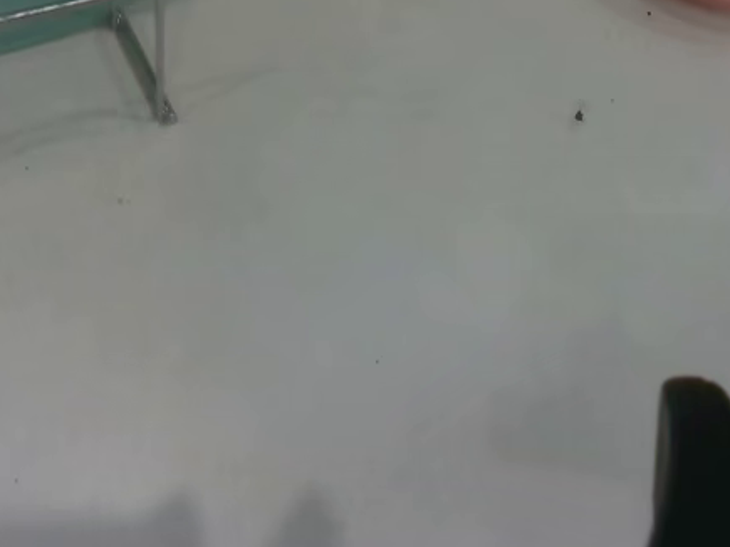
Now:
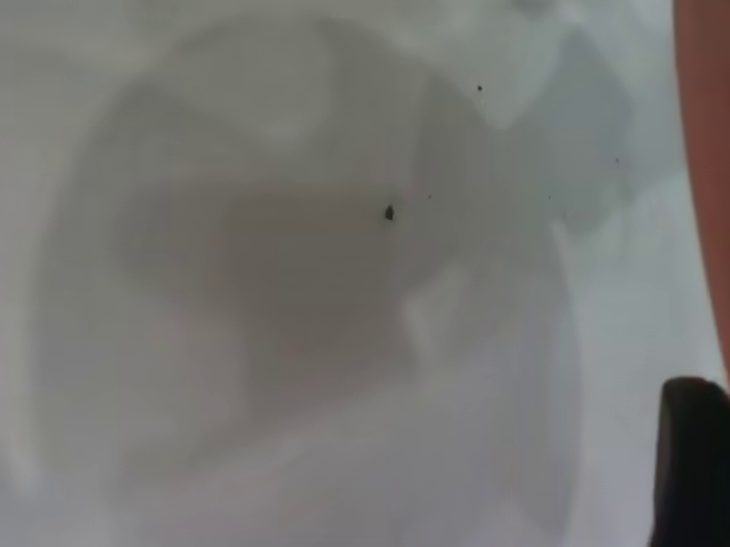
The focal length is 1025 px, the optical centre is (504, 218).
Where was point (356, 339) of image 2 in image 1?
[565, 222]
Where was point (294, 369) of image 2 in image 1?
[521, 244]
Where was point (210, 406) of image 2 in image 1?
[465, 269]
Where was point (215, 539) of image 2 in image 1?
[478, 352]
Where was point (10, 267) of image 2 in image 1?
[331, 188]
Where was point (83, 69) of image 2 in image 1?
[358, 63]
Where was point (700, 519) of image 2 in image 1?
on the gripper
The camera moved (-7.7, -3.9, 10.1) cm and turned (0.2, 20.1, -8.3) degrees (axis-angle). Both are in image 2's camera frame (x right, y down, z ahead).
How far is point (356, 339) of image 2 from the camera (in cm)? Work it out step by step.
Same point in image 1: (565, 222)
Lens distortion: small
Without the rotation = (565, 222) rotated by (-0.2, -20.1, 8.3) degrees = (196, 208)
Parallax in x = 196 - 356 = -160 px
Pixels from centre = 196 - 504 = -308 px
Depth = (focal length * move right - pixels from centre * move ahead) / parallax = (1025 * (-7.7) - (-308) * 10.1) / (-160) = (-7892.5 - (-3110.8)) / (-160) = -4781.7 / (-160) = 29.9 cm
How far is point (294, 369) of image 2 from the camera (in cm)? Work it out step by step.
Same point in image 1: (521, 244)
Lens distortion: small
Without the rotation = (521, 244) rotated by (-0.2, -20.1, 8.3) degrees = (145, 224)
Parallax in x = 145 - 294 = -149 px
Pixels from centre = 145 - 504 = -359 px
Depth = (focal length * move right - pixels from centre * move ahead) / parallax = (1025 * (-7.7) - (-359) * 10.1) / (-149) = (-7892.5 - (-3625.9)) / (-149) = -4266.6 / (-149) = 28.6 cm
